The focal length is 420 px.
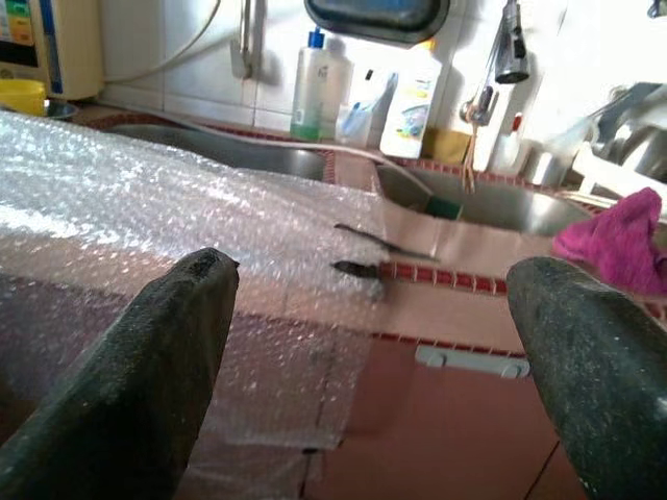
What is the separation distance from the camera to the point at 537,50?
2.666 ft

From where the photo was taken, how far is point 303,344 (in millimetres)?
419

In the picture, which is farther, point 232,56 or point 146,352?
point 232,56

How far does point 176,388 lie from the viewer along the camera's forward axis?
2.68 inches

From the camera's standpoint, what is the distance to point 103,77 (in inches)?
33.52

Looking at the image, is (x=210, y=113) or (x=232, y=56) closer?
(x=232, y=56)

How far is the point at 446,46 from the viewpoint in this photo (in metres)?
0.83

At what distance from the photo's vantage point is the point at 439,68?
0.79m

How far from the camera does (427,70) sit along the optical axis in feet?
2.59

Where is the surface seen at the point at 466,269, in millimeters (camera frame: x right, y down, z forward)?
(137, 26, 431)

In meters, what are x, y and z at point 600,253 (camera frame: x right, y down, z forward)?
(0.302, 0.011, 0.469)

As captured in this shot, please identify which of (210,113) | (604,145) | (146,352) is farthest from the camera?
(210,113)

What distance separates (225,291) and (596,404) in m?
0.07

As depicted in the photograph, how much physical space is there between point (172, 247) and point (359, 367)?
0.22 m

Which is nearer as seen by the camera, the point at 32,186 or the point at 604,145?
the point at 32,186

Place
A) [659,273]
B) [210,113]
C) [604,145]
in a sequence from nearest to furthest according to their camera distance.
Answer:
[659,273] → [604,145] → [210,113]

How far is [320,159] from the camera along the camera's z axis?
0.80 meters

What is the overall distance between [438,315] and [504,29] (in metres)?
0.58

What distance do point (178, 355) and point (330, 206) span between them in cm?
40.4

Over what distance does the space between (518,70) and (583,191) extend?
34.3cm

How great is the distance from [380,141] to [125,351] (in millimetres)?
858

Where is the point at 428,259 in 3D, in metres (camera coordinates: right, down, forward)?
(0.099, 0.017, 0.435)

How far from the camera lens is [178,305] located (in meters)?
0.07
